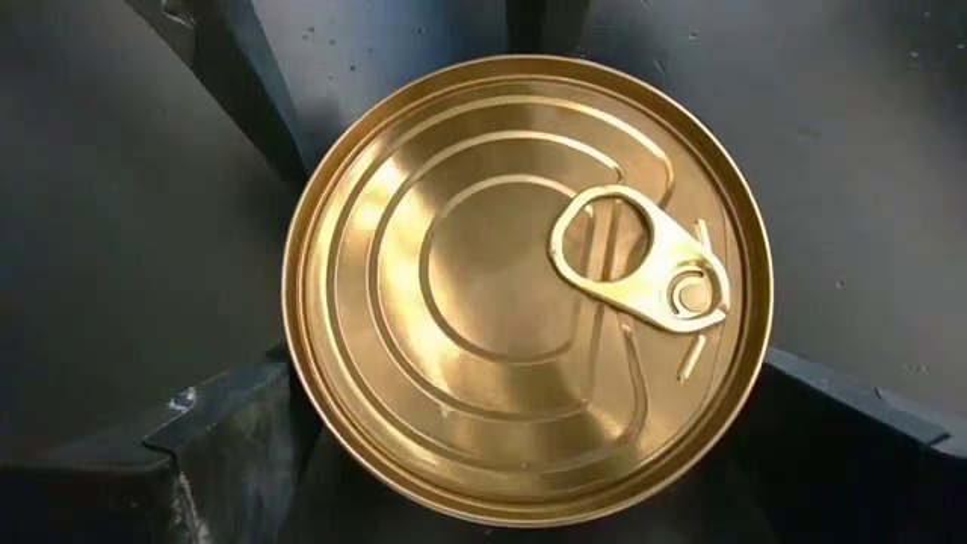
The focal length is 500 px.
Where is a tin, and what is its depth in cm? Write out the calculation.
Location: (529, 271)
Opposite edges: (283, 291), (771, 291)
Apparent size = 771 - 283 = 488 px
Actual size ~ 8.1 cm
Distance = focal length * actual size / apparent size = 500 * 8.1 / 488 = 8.3 cm
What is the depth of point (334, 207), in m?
0.09
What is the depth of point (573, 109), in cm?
8.7
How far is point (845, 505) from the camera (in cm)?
7.0
